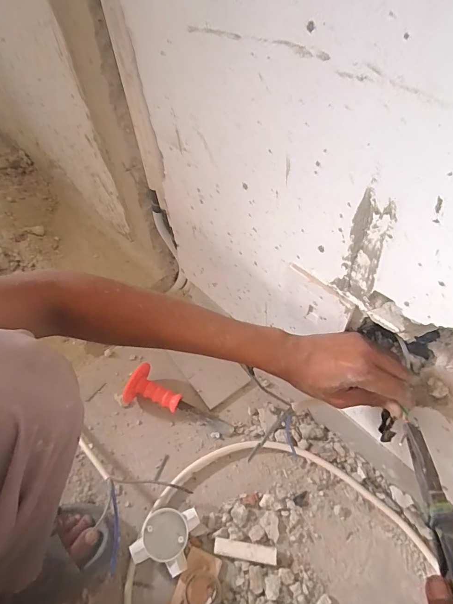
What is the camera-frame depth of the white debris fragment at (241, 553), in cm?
50.0
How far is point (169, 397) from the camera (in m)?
0.600
